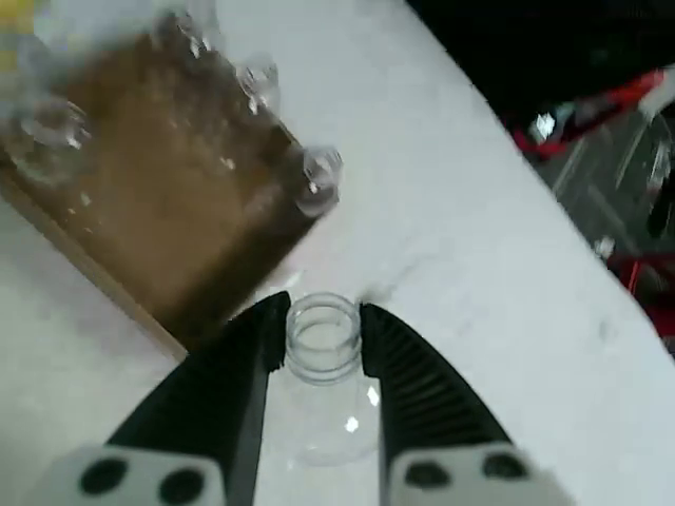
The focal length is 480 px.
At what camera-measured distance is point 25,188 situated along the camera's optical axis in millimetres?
310

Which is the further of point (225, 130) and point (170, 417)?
point (225, 130)

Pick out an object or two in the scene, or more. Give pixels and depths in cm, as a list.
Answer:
- white table (496, 316): 46.9 cm
- cardboard box (158, 211): 34.9 cm

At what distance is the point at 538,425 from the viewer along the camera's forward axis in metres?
0.46

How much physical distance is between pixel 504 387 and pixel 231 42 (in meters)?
0.40

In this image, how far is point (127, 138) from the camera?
1.152 feet

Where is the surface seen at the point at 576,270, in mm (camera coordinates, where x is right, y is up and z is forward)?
(274, -27, 539)

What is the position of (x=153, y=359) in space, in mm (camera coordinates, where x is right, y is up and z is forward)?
(-119, -76, 321)

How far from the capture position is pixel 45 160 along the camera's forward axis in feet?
1.06

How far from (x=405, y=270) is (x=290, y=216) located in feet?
0.40

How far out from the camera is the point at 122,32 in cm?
38.0

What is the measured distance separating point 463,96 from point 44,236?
1.420 feet

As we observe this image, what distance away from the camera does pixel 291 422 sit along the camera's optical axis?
13.91 inches

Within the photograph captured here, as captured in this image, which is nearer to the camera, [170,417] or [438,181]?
[170,417]

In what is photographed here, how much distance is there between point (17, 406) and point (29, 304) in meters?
0.06

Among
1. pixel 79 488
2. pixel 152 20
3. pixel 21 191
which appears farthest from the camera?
pixel 152 20

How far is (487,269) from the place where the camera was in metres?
0.48

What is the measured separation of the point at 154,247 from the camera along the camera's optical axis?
1.120ft
